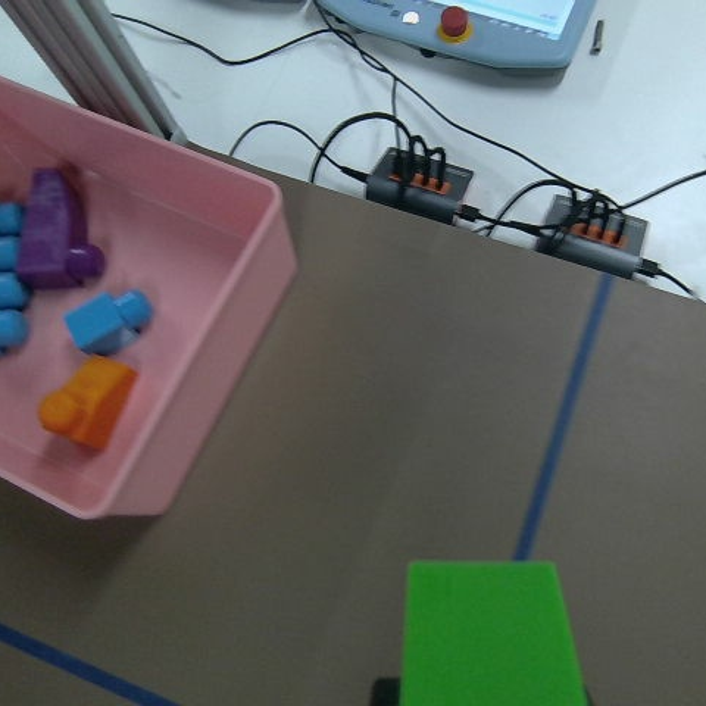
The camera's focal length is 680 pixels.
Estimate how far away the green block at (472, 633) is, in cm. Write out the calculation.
Real size ≈ 3.2 cm
Edges: (403, 633), (571, 633)
Size in pixels = 571 − 403 = 168 px
Depth = focal length × real size / size in pixels = 680 × 3.2 / 168 = 13.0 cm
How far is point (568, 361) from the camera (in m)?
0.516
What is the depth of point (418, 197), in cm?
65.1
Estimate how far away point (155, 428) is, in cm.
41.7
